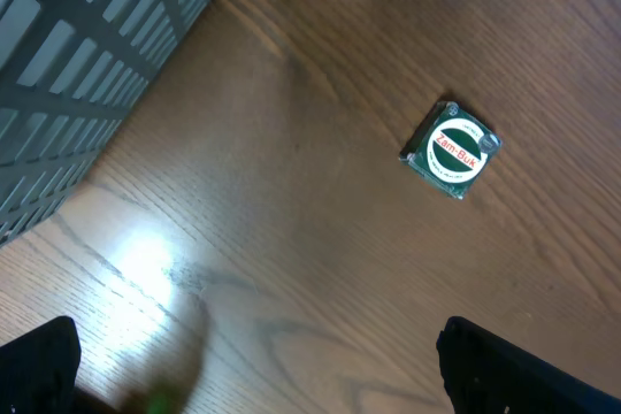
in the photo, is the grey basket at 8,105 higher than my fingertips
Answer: Yes.
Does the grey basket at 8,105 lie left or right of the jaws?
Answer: Left.
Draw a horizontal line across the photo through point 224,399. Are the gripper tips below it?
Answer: No.
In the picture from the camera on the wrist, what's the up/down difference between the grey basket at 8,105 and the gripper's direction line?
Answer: 4.7 cm up.
